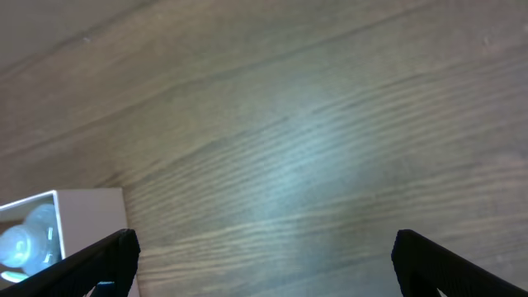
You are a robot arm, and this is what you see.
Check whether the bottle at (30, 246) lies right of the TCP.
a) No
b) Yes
a) No
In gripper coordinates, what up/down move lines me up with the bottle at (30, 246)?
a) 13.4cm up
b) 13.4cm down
b) 13.4cm down
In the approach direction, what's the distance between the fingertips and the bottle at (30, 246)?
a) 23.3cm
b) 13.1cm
b) 13.1cm
